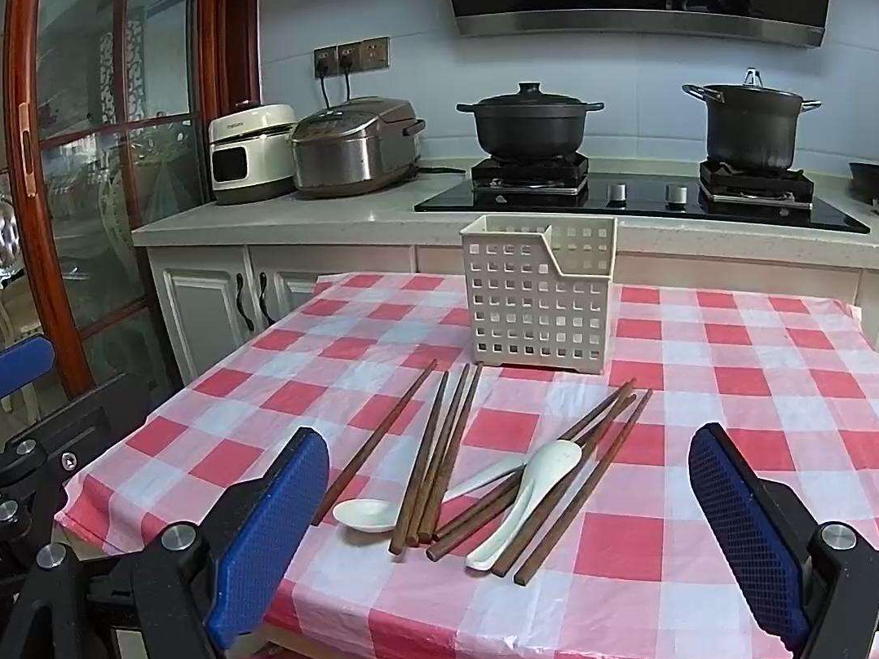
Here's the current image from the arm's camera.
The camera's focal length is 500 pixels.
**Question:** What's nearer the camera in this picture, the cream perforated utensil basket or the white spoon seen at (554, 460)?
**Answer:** white spoon

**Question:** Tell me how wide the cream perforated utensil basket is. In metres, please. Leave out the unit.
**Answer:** 0.140

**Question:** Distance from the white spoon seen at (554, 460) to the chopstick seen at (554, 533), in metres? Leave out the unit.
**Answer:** 0.062

